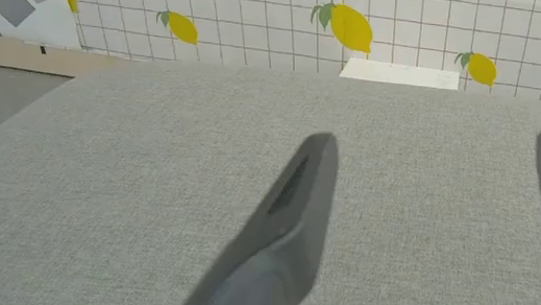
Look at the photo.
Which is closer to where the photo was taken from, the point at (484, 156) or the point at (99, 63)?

The point at (484, 156)

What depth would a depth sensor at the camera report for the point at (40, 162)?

Approximately 392 millimetres

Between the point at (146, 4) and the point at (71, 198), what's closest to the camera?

The point at (71, 198)

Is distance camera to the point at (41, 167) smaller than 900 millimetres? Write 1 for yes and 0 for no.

1

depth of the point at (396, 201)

Approximately 307 millimetres

